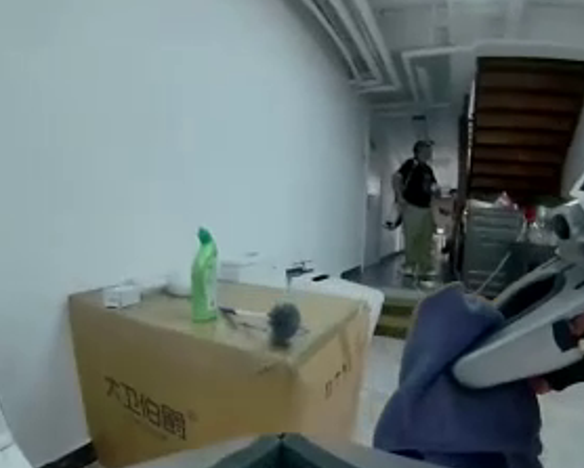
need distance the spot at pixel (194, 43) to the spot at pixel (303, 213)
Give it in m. 1.357 m
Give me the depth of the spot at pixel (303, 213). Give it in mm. 2347 mm
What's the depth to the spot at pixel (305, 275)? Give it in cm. 219.1 cm
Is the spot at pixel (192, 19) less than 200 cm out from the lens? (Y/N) Y
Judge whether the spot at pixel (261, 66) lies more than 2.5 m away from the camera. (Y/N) N
